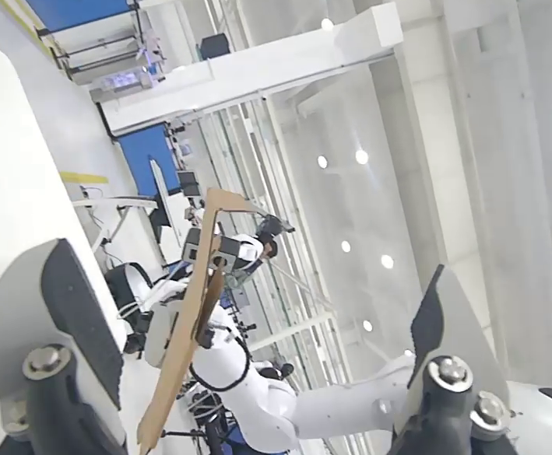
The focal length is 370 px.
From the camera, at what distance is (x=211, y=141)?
22.735 feet

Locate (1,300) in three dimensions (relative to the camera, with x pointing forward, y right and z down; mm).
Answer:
(84, -67, 18)

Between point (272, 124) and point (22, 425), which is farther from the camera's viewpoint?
point (272, 124)

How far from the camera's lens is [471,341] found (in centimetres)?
9.5

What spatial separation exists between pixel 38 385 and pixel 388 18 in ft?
17.053

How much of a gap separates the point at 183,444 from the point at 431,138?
14.626 feet

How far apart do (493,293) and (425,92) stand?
2777mm

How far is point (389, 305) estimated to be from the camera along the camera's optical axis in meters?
6.259

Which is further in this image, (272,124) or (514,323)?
(272,124)

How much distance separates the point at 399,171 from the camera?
5.476 m

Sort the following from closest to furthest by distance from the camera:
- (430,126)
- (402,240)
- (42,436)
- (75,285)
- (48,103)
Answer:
(42,436) → (75,285) → (48,103) → (430,126) → (402,240)

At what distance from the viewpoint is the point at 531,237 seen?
4.508m

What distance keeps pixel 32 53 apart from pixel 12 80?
3437 millimetres

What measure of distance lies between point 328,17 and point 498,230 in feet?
12.022

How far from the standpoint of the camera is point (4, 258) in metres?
0.398

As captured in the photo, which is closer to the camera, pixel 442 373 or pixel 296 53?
pixel 442 373

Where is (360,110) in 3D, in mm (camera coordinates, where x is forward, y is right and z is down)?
(5605, 1221, -1696)

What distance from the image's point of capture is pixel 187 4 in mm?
5742

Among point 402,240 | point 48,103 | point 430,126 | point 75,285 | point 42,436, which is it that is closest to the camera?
point 42,436

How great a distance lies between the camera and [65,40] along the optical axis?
4.033 metres

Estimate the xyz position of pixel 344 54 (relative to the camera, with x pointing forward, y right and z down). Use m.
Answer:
(5.122, 0.905, -2.295)

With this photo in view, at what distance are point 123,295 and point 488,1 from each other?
15.707 feet

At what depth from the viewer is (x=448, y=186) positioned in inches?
190.74
